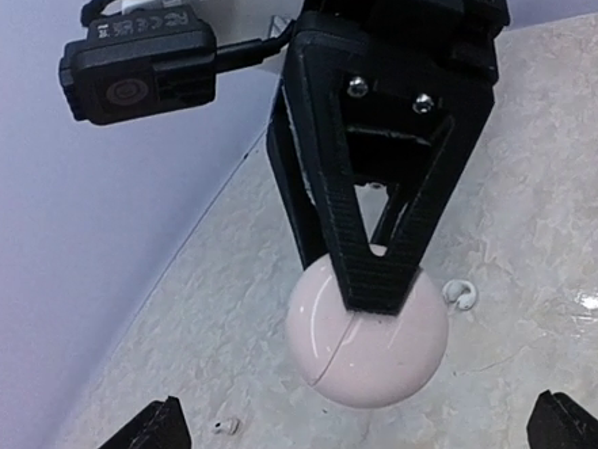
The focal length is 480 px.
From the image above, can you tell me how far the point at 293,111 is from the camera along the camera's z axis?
141mm

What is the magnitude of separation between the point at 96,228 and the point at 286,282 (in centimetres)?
33.8

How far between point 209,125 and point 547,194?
593 millimetres

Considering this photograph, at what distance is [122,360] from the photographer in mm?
627

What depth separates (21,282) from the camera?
60.6 cm

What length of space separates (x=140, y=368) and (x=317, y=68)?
0.555 m

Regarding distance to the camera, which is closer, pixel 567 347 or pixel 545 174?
pixel 567 347

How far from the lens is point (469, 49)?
0.454 feet

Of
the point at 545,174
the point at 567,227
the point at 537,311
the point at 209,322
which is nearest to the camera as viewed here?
the point at 537,311

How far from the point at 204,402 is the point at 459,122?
42.6cm

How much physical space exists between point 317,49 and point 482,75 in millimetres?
54

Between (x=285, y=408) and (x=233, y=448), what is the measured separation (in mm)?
65

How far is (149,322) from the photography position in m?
0.645

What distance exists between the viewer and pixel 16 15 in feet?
1.897

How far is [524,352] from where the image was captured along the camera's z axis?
30.3cm

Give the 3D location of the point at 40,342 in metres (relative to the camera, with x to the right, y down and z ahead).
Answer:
(-0.381, 0.176, 0.621)

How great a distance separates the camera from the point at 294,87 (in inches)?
5.45

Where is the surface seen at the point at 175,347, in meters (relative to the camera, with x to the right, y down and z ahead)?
(-0.154, 0.153, 0.569)

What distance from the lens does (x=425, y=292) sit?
0.454 feet

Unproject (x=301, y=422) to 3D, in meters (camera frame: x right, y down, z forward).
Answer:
(-0.001, 0.168, 0.384)

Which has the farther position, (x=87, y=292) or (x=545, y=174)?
(x=87, y=292)

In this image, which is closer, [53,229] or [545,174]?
[545,174]

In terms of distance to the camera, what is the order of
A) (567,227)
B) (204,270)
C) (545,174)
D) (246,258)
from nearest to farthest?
1. (567,227)
2. (545,174)
3. (246,258)
4. (204,270)
